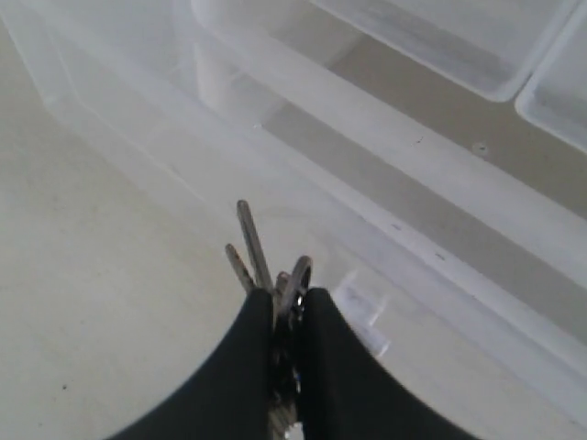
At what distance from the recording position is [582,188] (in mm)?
304

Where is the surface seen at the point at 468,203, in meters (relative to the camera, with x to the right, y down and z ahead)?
(0.113, 0.002, 0.293)

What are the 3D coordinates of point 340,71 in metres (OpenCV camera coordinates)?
(0.037, -0.100, 0.348)

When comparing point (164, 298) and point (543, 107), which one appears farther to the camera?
point (164, 298)

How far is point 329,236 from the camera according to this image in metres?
0.272

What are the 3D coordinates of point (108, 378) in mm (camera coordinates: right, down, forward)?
(-88, 85, 218)

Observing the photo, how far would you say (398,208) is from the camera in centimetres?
28.6

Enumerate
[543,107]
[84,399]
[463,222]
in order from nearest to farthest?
[543,107] < [84,399] < [463,222]

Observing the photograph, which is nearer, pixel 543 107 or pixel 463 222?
pixel 543 107

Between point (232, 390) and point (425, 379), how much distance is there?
0.186 meters

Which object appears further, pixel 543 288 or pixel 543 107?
pixel 543 288

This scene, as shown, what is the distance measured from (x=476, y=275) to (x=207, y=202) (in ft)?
0.542

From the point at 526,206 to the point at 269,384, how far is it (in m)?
0.268

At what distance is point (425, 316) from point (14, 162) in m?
0.262

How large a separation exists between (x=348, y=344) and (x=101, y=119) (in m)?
0.273

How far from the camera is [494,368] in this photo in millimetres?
237

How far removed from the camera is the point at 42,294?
0.238 meters

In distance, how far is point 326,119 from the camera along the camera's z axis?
0.317m

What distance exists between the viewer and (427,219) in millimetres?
284

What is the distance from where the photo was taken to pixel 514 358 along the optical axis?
0.240 metres

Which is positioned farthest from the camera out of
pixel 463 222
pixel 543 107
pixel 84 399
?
pixel 463 222

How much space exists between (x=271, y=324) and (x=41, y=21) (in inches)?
14.40

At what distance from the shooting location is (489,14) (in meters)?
0.130
